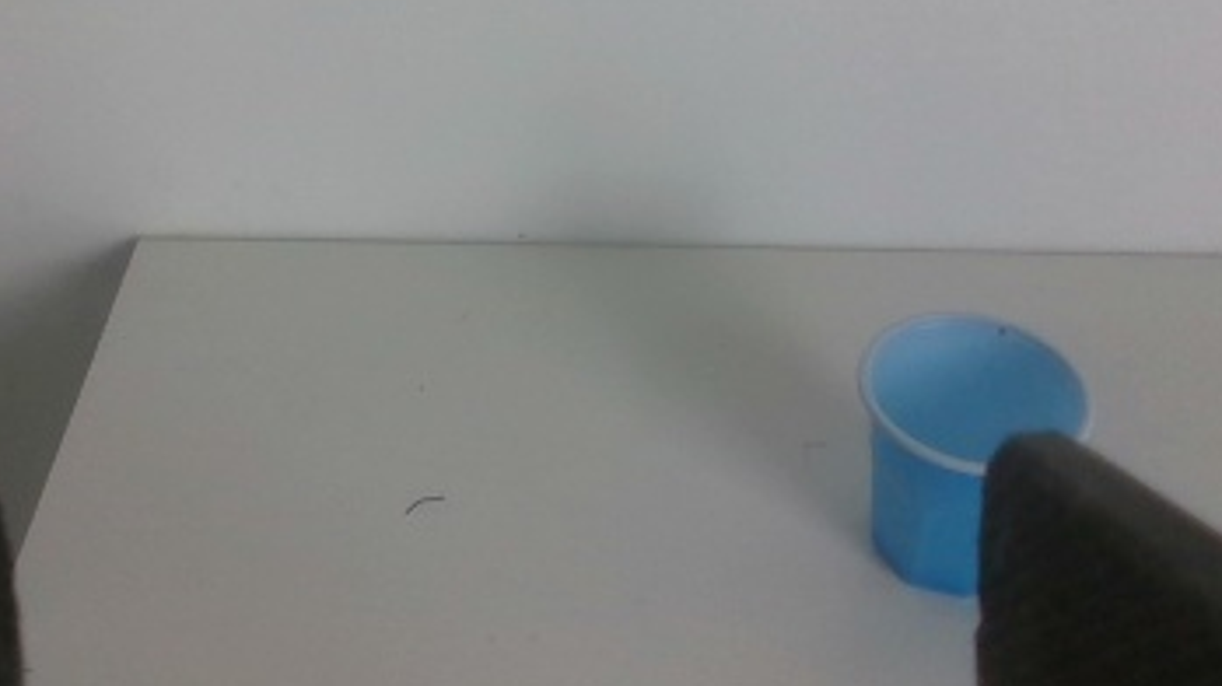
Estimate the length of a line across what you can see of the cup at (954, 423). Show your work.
Physical size ≈ 8.5 cm
Edge pixels: (874, 536), (1020, 331)
Apparent size = √((1020 - 874)² + (536 - 331)²) = 252 px
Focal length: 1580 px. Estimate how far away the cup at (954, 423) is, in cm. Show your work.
Depth = focal length × physical size / apparent size = 1580 × 8.5 / 252 = 53.3 cm
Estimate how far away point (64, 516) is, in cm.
58.4
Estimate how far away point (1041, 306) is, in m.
0.652
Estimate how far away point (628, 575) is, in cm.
54.8
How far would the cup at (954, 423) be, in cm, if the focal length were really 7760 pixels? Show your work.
Depth = focal length × physical size / apparent size = 7760 × 8.5 / 252 = 261.7 cm
